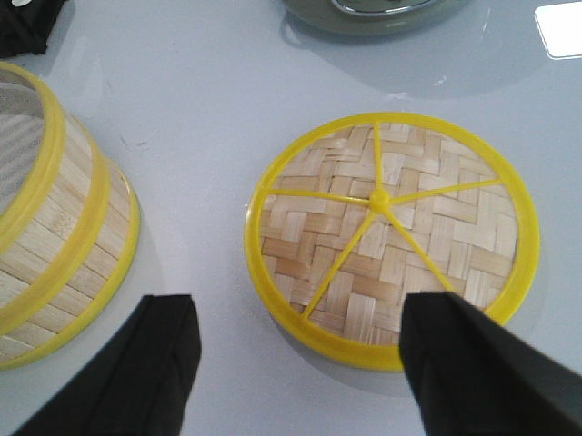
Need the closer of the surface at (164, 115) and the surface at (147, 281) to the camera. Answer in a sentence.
The closer one is the surface at (147, 281).
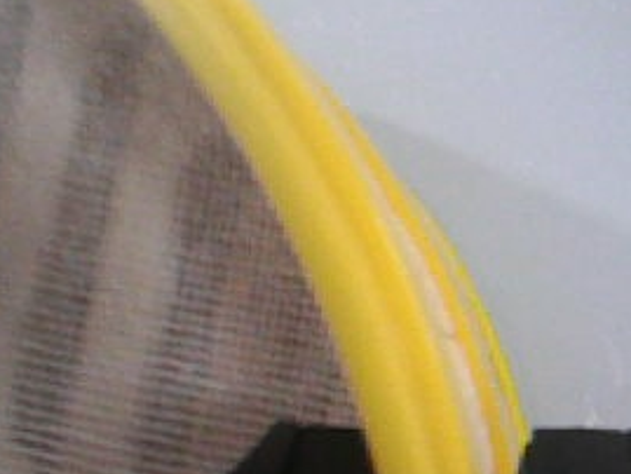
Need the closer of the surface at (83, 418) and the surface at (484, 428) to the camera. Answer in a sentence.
The closer one is the surface at (484, 428).
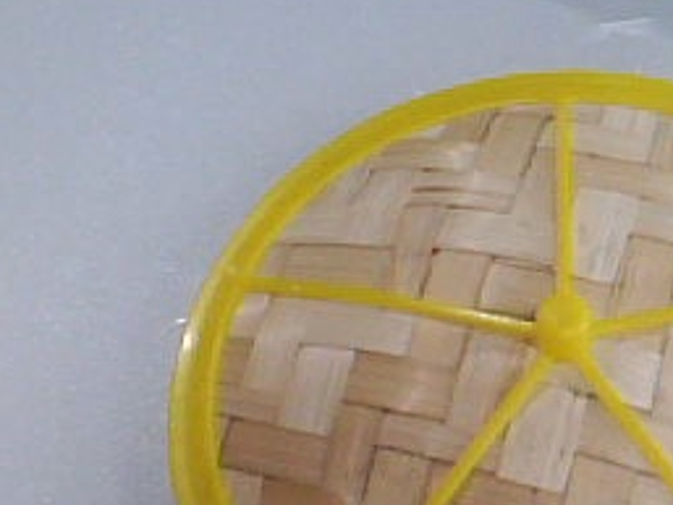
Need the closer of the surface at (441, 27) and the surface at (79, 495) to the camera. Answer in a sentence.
The closer one is the surface at (79, 495).
